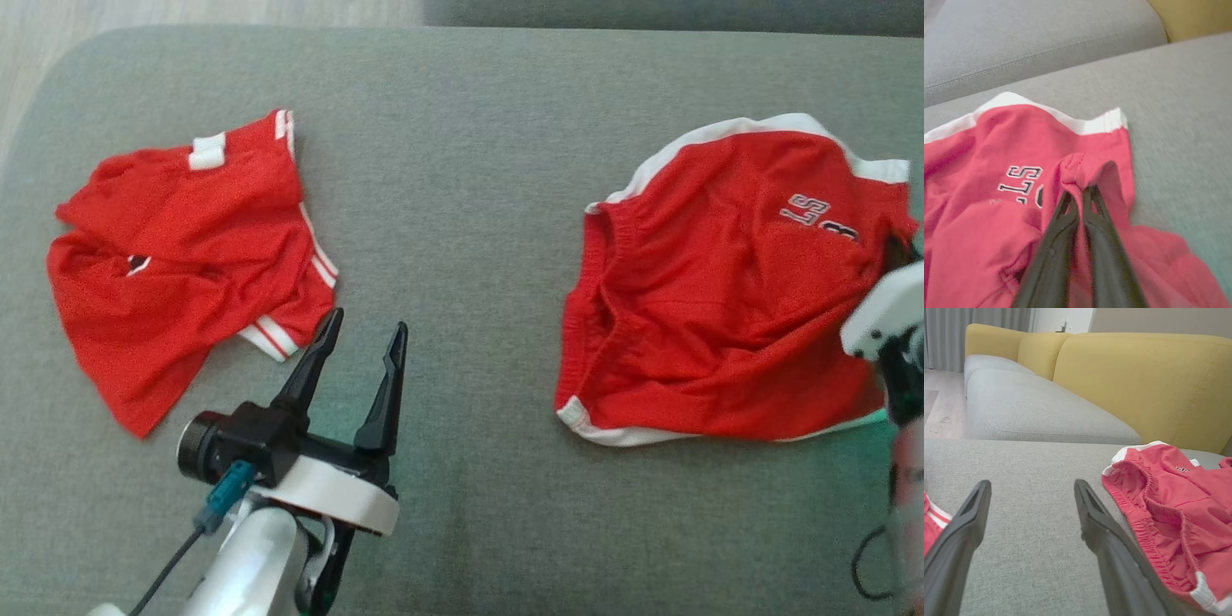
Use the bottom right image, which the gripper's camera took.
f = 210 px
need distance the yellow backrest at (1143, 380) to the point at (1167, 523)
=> About 29.1 in, straight-line.
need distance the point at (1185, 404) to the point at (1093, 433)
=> About 12.2 in, straight-line.
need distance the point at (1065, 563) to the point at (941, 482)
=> About 6.6 in, straight-line.
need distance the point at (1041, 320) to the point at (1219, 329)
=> About 96.4 in, straight-line.
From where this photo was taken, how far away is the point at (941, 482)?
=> The point at (941, 482) sits about 8.6 in away.
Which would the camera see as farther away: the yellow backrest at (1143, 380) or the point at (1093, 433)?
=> My answer is the yellow backrest at (1143, 380).
